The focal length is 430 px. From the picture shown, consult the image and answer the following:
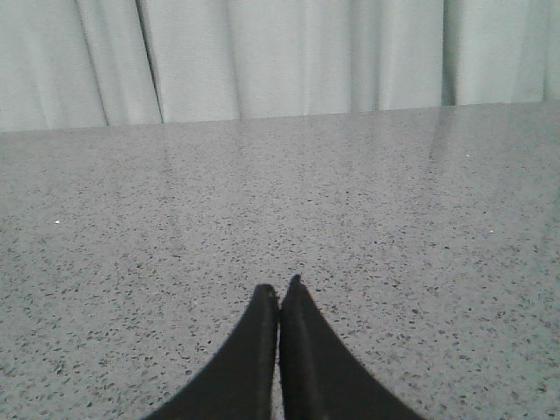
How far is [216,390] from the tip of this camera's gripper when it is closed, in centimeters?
5.0

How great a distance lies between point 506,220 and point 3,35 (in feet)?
1.888

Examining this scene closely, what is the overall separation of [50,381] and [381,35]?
534mm

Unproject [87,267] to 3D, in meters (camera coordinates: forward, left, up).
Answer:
(0.282, 0.126, -0.048)

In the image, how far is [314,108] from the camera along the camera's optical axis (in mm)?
595

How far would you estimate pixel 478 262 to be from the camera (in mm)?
271

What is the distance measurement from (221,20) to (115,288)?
1.298ft

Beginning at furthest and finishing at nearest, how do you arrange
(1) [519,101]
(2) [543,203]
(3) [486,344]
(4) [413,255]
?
(1) [519,101] → (2) [543,203] → (4) [413,255] → (3) [486,344]

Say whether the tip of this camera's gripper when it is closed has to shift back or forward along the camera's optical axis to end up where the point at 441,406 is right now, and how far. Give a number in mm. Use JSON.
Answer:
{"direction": "forward", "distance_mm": 63}

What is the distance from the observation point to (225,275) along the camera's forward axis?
26.8cm

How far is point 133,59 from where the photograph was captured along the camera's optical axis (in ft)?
1.779

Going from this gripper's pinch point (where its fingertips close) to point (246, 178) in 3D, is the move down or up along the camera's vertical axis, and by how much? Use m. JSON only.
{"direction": "up", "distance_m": 0.046}

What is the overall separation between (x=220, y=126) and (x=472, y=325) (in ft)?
1.357

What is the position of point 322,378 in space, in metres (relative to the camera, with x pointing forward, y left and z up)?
(0.072, -0.007, -0.031)

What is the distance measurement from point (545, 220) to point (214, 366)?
0.316m

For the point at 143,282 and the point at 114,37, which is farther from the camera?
the point at 114,37

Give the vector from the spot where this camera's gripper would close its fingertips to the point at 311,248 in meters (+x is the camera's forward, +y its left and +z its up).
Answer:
(0.176, -0.021, -0.005)

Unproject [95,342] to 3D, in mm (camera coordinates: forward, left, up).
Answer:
(220, 94, -76)

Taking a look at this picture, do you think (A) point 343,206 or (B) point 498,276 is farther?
(A) point 343,206

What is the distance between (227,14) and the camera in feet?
1.817

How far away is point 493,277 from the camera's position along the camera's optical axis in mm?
257

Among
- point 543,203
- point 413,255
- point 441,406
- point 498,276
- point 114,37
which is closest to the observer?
point 441,406

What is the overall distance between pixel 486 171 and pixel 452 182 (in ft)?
0.140

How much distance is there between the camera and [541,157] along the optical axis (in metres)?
0.433

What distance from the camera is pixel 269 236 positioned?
0.308 m

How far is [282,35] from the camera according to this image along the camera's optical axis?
1.837 ft
